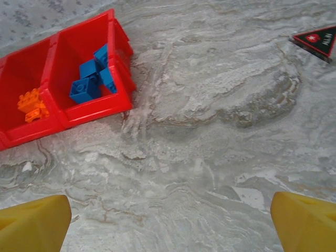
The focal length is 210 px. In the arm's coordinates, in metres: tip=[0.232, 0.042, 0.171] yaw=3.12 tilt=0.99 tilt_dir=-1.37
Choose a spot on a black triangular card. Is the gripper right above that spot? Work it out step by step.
Black triangular card: at (316, 40)
Spot straight below the gripper: (217, 225)
Error right in the image ~ 0.166 m
Error up in the image ~ 0.221 m
Image right, in the arm's axes = (cos(yaw), sin(yaw)) = (cos(3.12), sin(3.12)) = (-1.000, 0.022)
Image up, in the arm's axes = (-sin(yaw), cos(yaw)) = (-0.022, -1.000)
Move = error right * image right + error up * image up = 0.166 * (-1.000, 0.022) + 0.221 * (-0.022, -1.000) = (-0.171, -0.217) m
New position = tip + move = (0.232, 0.042) + (-0.171, -0.217) = (0.061, -0.175) m
Distance to move = sqrt((-0.171)**2 + (-0.217)**2) = 0.276 m
Lined up (within 0.02 m)? 0.276 >= 0.02, so no
